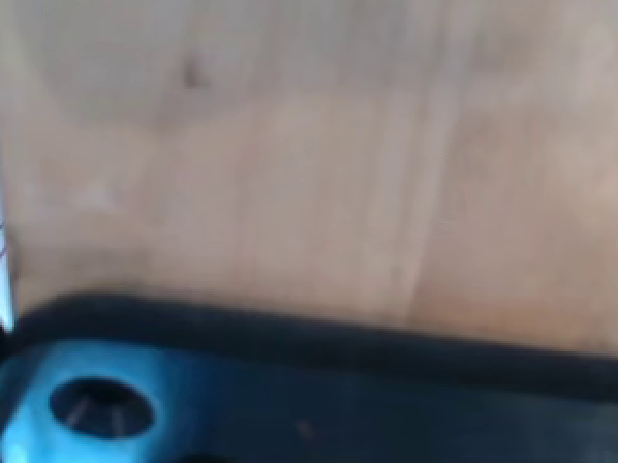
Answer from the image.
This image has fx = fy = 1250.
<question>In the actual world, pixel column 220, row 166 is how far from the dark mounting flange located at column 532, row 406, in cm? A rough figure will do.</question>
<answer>4 centimetres</answer>
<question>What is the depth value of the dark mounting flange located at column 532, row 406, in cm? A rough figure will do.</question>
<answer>14 centimetres</answer>
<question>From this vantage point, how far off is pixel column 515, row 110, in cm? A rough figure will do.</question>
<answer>11 centimetres</answer>
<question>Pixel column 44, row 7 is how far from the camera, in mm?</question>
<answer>109 millimetres</answer>
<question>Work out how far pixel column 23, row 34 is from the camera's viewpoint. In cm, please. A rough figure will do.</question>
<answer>11 centimetres</answer>
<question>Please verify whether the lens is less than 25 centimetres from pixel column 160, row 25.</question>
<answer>yes</answer>
